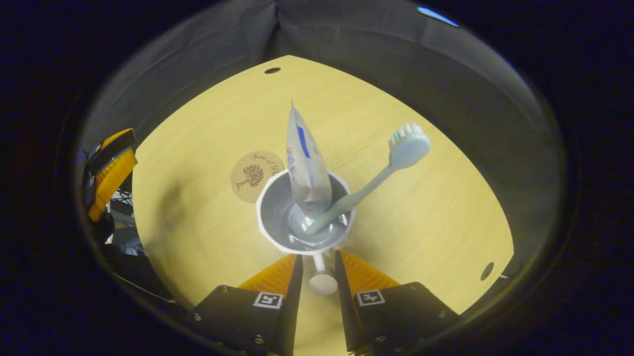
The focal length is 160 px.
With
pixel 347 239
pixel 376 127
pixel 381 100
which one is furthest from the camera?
pixel 381 100

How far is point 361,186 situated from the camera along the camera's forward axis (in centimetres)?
23.3

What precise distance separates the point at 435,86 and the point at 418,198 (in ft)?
0.97

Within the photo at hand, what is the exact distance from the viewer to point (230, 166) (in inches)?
10.15

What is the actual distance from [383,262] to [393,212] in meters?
0.09

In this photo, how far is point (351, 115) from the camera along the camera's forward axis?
11.39 inches

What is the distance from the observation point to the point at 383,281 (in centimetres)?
7.7

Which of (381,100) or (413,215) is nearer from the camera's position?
(413,215)

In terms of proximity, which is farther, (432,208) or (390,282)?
(432,208)

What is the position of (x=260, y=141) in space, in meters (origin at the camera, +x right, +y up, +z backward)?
(-0.102, 0.076, -0.274)

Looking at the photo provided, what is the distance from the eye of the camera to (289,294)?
69 millimetres

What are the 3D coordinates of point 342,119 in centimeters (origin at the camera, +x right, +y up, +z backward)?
(4.7, 12.6, -28.5)

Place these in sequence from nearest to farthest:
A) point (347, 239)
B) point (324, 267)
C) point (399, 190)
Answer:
point (324, 267)
point (347, 239)
point (399, 190)

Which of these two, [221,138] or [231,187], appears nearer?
[231,187]

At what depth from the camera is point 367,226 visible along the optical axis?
208 millimetres

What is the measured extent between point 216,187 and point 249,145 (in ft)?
0.34

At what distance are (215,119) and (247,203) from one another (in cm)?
26.2

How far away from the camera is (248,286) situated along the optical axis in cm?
7.3

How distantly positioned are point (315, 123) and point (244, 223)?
0.760ft

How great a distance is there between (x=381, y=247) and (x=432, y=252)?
3.73 inches

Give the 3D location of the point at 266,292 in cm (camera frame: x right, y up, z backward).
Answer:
(-3.0, -7.7, -6.8)

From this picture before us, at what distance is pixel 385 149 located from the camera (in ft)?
0.84

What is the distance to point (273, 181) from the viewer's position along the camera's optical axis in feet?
0.43
